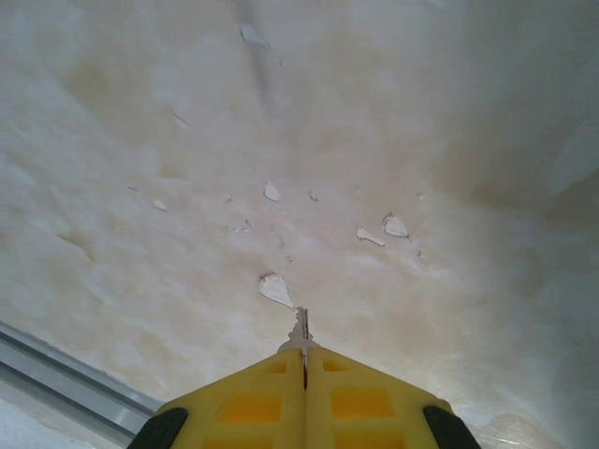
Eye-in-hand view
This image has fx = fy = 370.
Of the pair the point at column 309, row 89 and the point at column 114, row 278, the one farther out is the point at column 114, row 278.
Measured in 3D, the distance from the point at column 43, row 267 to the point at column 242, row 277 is 5.0 inches.
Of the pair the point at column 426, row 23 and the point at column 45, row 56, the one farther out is the point at column 45, row 56.
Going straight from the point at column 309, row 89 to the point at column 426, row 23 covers 1.6 inches.
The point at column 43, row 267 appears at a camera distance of 8.1 inches.
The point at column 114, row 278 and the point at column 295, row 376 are 5.8 inches apart.
